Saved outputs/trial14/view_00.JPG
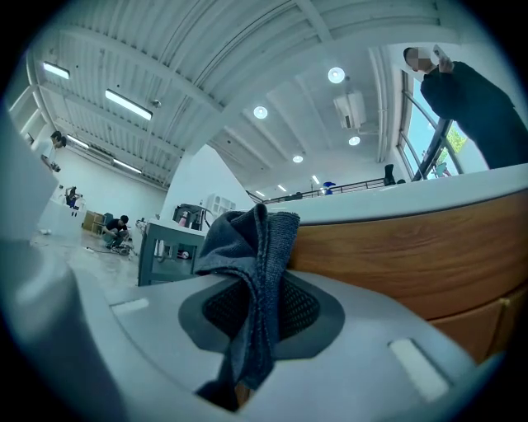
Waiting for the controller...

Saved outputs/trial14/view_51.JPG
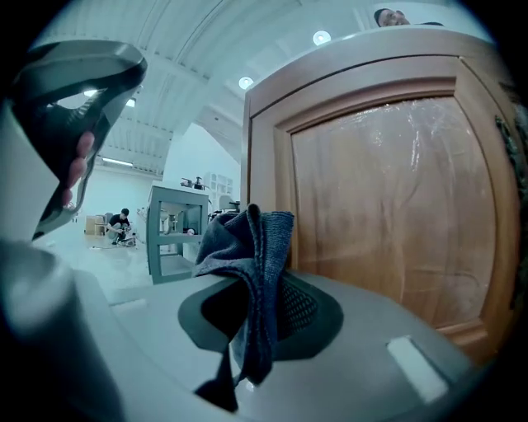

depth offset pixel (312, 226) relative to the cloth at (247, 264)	0.03 m.
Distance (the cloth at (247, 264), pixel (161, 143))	4.68 m.
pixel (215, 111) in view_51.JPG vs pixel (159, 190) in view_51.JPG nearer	Pixel (159, 190) in view_51.JPG.
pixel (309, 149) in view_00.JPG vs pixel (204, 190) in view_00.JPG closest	Pixel (204, 190) in view_00.JPG.
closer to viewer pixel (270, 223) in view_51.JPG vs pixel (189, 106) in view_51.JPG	Pixel (270, 223) in view_51.JPG.
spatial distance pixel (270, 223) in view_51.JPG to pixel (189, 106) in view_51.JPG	3.09 m.
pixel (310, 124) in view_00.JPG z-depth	5.04 m.
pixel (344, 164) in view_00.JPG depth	5.70 m.
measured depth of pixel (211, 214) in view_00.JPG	2.68 m.
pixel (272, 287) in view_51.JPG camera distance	0.07 m.
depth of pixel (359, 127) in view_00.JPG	3.94 m.
